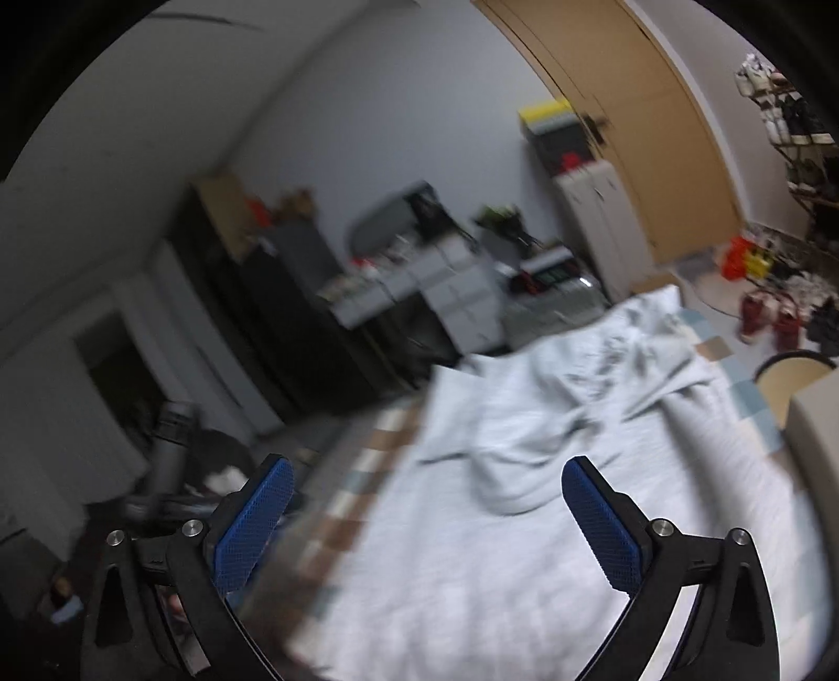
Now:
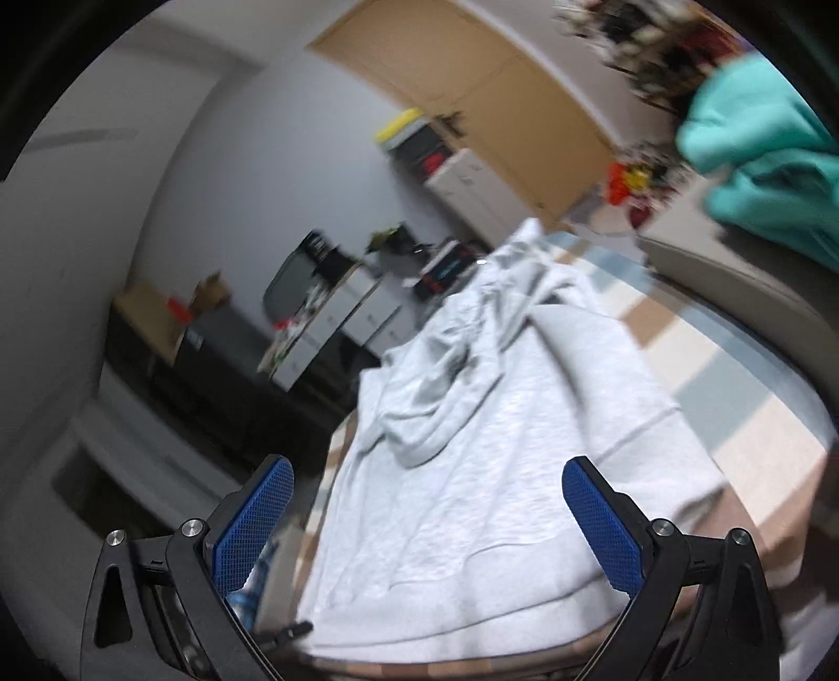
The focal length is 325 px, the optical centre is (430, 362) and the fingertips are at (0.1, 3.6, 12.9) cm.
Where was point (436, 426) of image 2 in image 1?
[541, 484]
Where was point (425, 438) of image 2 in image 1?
[526, 493]
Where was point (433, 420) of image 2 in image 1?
[539, 477]
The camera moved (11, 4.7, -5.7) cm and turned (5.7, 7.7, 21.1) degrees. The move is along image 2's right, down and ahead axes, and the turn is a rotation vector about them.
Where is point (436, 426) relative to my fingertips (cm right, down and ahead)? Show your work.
Match in image 1: (541, 484)
Lens distortion: too large to triangulate
Depth by eye ≈ 39.2 cm
Right of the camera = (x - centre x) × depth / focal length = (436 - 430) × 39.2 / 325 = 0.7 cm
Down from the camera = (y - centre y) × depth / focal length = (426 - 362) × 39.2 / 325 = 7.7 cm
From the fingertips = (right, down, depth) - fingertips = (0.7, 7.7, 39.2) - (0.1, 3.6, 12.9) = (0.6, 4.1, 26.3) cm
If I closed now, would that point be between the fingertips? no
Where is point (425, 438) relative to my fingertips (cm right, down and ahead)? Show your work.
Match in image 1: (526, 493)
Lens distortion: too large to triangulate
Depth by eye ≈ 38.9 cm
Right of the camera = (x - centre x) × depth / focal length = (425 - 430) × 38.9 / 325 = -0.6 cm
Down from the camera = (y - centre y) × depth / focal length = (438 - 362) × 38.9 / 325 = 9.1 cm
From the fingertips = (right, down, depth) - fingertips = (-0.6, 9.1, 38.9) - (0.1, 3.6, 12.9) = (-0.7, 5.5, 26.0) cm
If I closed now, would that point be between the fingertips? no
